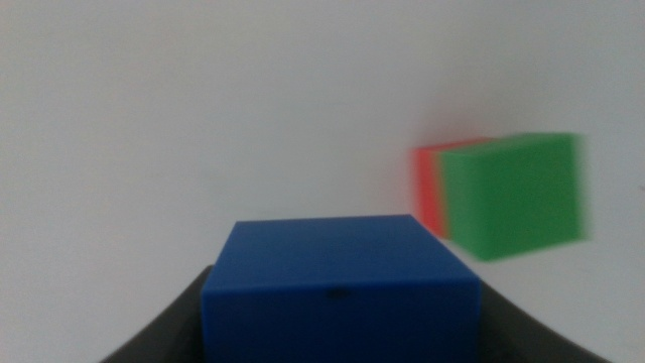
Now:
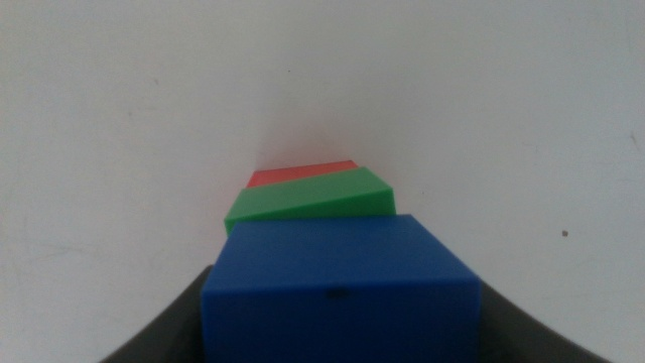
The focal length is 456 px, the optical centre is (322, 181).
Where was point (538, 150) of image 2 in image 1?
[635, 127]
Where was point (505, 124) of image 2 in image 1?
[609, 106]
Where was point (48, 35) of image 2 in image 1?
[273, 46]
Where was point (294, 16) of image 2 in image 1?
[452, 28]
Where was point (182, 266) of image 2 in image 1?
hidden
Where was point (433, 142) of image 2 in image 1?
[556, 121]
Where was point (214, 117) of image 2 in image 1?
[391, 105]
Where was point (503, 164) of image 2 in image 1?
[609, 138]
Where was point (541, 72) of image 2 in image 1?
[635, 66]
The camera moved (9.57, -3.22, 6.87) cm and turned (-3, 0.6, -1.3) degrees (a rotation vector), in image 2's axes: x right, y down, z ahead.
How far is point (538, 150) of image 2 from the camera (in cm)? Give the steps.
Match in image 1: (635, 127)
Lens distortion: small
With the camera's turn undone = (635, 127) rotated by (3, -0.6, 1.3) degrees = (632, 110)
Shift in x = 632 - 538 = 94 px
Pixels from centre = 632 - 322 = 310 px
Depth = (focal length * move right - pixels from centre * move ahead) / shift = (456 * 9.57 - 310 * 6.87) / 94 = (4363.92 - 2129.7) / 94 = 2234.22 / 94 = 23.8 cm
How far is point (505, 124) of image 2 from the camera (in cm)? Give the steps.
Match in image 1: (609, 106)
Lens distortion: small
With the camera's turn undone = (609, 106) rotated by (3, -0.6, 1.3) degrees = (607, 88)
Shift in x = 607 - 505 = 102 px
Pixels from centre = 607 - 322 = 285 px
Depth = (focal length * move right - pixels from centre * move ahead) / shift = (456 * 9.57 - 285 * 6.87) / 102 = (4363.92 - 1957.95) / 102 = 2405.97 / 102 = 23.6 cm
